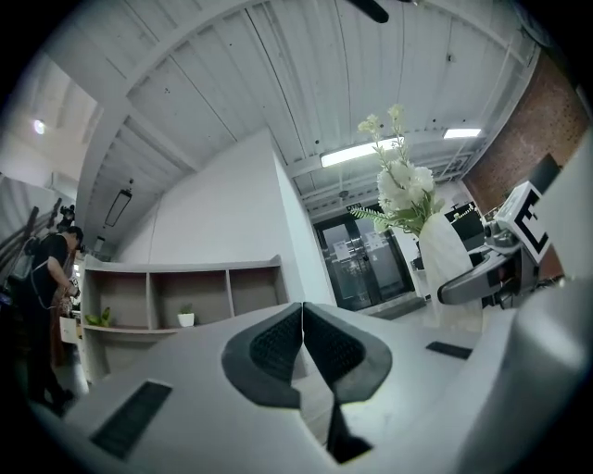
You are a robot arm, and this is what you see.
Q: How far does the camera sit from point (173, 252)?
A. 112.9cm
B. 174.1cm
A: A.
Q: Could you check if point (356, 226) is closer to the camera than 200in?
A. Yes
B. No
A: A.
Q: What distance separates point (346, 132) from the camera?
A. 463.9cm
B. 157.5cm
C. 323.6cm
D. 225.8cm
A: B.
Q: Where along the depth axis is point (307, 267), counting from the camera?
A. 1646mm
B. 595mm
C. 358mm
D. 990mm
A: D.
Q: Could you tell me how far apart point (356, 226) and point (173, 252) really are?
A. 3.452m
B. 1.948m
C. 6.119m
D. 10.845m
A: A.
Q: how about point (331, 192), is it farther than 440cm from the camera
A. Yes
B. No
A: B.
